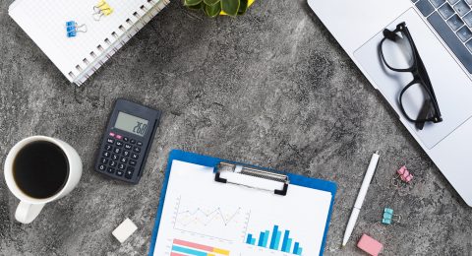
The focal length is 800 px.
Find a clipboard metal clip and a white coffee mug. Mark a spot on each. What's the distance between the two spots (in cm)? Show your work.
Clipboard metal clip: at (251, 173), depth ≈ 110.5 cm
White coffee mug: at (29, 201), depth ≈ 102.6 cm
Offset across the image ≈ 28.7 cm
Depth offset = 110.5 - 102.6 = 7.9 cm
Total distance = sqrt(offset across the image^2 + depth offset^2) = sqrt(28.7^2 + 7.9^2) = 29.8 cm
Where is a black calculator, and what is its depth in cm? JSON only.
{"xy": [127, 141], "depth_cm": 110.2}
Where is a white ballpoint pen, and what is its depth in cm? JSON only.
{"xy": [361, 197], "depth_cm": 111.8}
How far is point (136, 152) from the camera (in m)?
1.10
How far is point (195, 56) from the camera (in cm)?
112.0
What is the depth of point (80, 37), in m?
1.08
